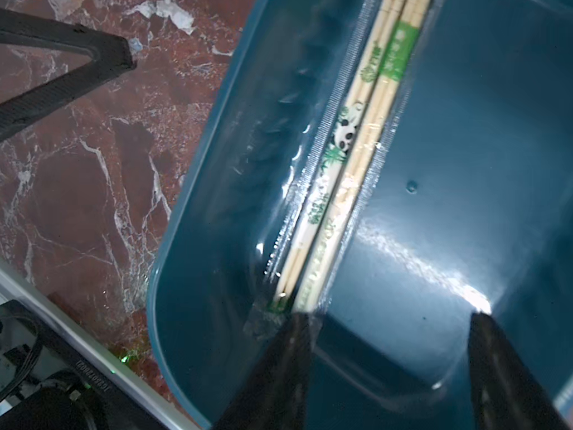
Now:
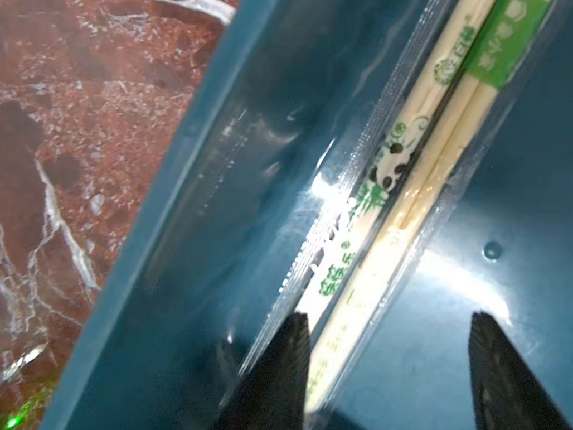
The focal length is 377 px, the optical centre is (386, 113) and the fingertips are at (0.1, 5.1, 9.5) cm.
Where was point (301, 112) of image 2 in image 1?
[287, 107]
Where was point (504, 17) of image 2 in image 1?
[395, 40]
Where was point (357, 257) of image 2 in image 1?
[329, 196]
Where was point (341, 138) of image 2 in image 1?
[312, 120]
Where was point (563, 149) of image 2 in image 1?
[444, 114]
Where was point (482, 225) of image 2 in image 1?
[403, 169]
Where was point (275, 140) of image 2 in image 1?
[273, 125]
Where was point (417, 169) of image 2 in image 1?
[359, 135]
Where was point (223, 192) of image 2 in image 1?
[246, 162]
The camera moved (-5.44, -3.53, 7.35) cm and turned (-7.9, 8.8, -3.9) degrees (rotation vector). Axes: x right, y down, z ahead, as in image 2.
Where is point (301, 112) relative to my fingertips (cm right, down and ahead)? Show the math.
In image 1: (287, 107)
Lens distortion: small
Without the rotation = (287, 107) rotated by (7.9, -8.8, 3.9) degrees = (223, 43)
Disparity in x = 223 − 301 = -78 px
Pixels from centre = 223 − 386 = -163 px
Depth = (focal length × move right − pixels from centre × move ahead) / disparity = (377 × (-5.44) − (-163) × 7.35) / (-78) = (-2050.88 − (-1198.05)) / (-78) = -852.83 / (-78) = 10.9 cm
Right of the camera = (x − centre x) × depth / focal length = (301 − 386) × 10.9 / 377 = -2.5 cm
Down from the camera = (y − centre y) × depth / focal length = (112 − 113) × 10.9 / 377 = 0.0 cm
From the fingertips = (right, down, depth) − fingertips = (-2.5, 0.0, 10.9) − (0.1, 5.1, 9.5) = (-2.6, -5.1, 1.4) cm
Between the fingers? no
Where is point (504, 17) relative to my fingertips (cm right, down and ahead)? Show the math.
In image 1: (395, 40)
Lens distortion: small
Without the rotation = (395, 40) rotated by (7.9, -8.8, 3.9) degrees = (343, -18)
Disparity in x = 343 − 504 = -161 px
Pixels from centre = 343 − 386 = -43 px
Depth = (focal length × move right − pixels from centre × move ahead) / disparity = (377 × (-5.44) − (-43) × 7.35) / (-161) = (-2050.88 − (-316.05)) / (-161) = -1734.83 / (-161) = 10.8 cm
Right of the camera ≈ 3.4 cm
Down from the camera ≈ -2.5 cm
From the fingertips = (right, down, depth) − fingertips = (3.4, -2.5, 10.8) − (0.1, 5.1, 9.5) = (3.3, -7.6, 1.3) cm
Between the fingers? no
